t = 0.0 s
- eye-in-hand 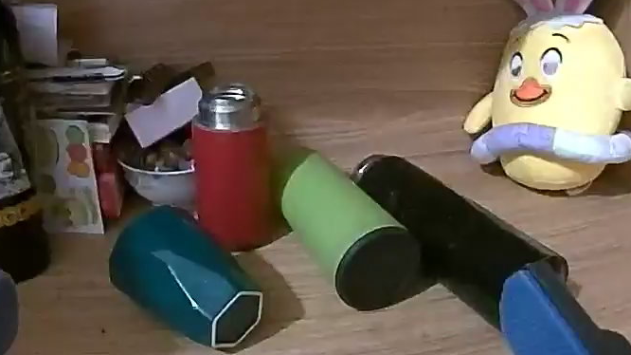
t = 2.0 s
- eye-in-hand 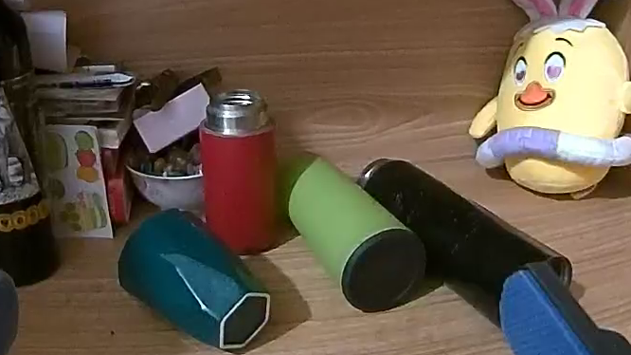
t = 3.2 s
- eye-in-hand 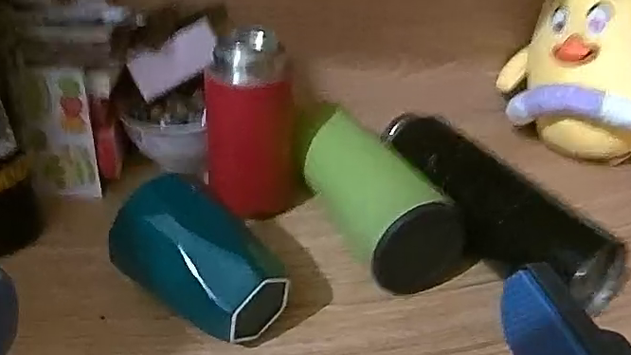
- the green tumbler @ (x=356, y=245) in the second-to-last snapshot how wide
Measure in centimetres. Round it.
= 6
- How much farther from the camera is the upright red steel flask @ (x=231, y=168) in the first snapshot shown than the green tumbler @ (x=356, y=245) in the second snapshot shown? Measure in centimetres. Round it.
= 7
